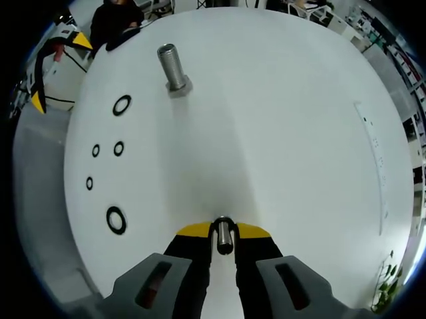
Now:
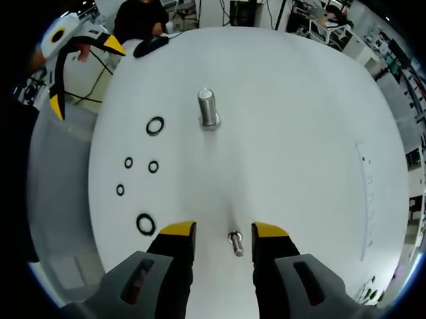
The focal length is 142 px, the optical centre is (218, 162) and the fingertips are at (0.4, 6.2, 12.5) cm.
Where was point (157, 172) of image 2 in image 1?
[123, 153]
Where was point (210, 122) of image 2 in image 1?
[178, 85]
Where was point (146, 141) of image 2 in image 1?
[113, 122]
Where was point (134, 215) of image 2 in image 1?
[104, 210]
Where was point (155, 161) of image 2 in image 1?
[120, 141]
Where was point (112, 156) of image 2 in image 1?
[81, 148]
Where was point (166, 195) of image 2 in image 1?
[133, 179]
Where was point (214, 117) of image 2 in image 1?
[183, 78]
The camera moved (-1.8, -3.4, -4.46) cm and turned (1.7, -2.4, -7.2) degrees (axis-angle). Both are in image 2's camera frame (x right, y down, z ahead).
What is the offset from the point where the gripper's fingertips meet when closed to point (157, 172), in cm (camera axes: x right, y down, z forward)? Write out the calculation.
Same point in image 1: (123, 153)
Lens distortion: too large to triangulate
Depth ≈ 19.2 cm
Right of the camera ≈ -8.8 cm
Down from the camera ≈ 1.4 cm
Offset = (right, down, depth) - fingertips = (-8.8, 1.4, 19.2) - (0.4, 6.2, 12.5) = (-9.2, -4.8, 6.7) cm
Is that point where the fingertips would close? no
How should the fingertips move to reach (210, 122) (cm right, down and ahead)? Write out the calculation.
Same point in image 1: (178, 85)
Lens distortion: too large to triangulate
Depth ≈ 18.9 cm
Right of the camera ≈ -1.1 cm
Down from the camera ≈ -5.5 cm
Offset = (right, down, depth) - fingertips = (-1.1, -5.5, 18.9) - (0.4, 6.2, 12.5) = (-1.5, -11.7, 6.4) cm
Is that point where the fingertips would close? no
